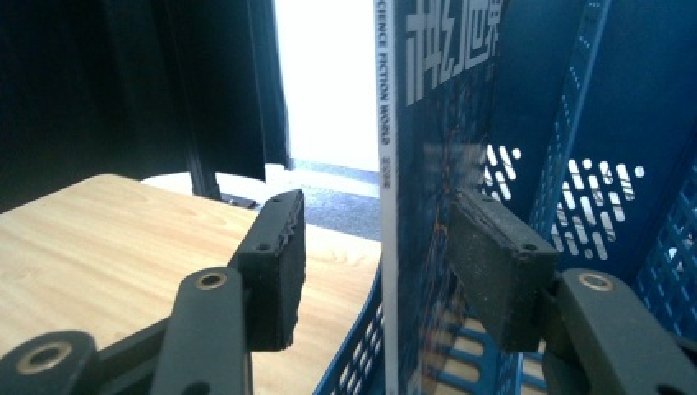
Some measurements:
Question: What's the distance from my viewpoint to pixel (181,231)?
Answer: 17.1 inches

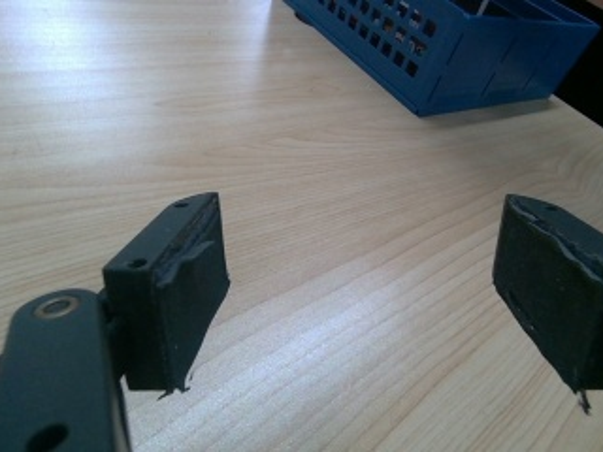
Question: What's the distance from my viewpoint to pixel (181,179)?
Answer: 9.1 inches

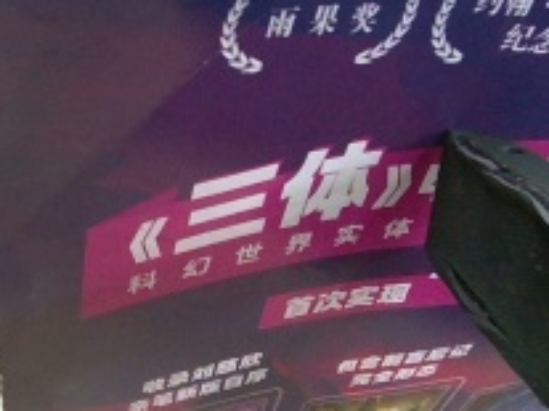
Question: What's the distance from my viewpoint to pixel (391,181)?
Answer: 4.2 inches

